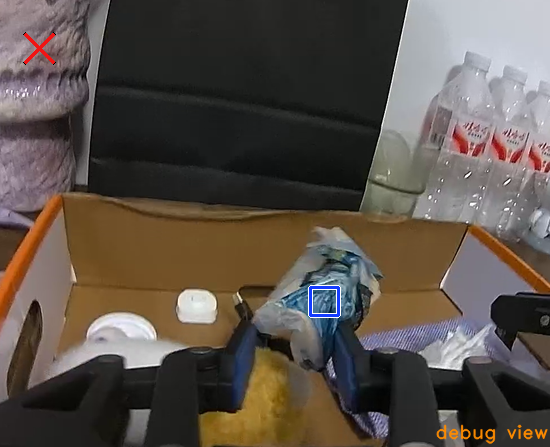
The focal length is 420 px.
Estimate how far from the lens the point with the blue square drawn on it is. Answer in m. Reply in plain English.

The range from the camera to the point with the blue square drawn on it is 0.151 m.

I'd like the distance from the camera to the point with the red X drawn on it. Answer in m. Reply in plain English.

The distance between the lens and the point with the red X drawn on it is 0.299 m.

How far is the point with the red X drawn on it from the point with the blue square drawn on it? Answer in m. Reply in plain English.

The real-world distance between the point with the red X drawn on it and the point with the blue square drawn on it is approximately 0.319 m.

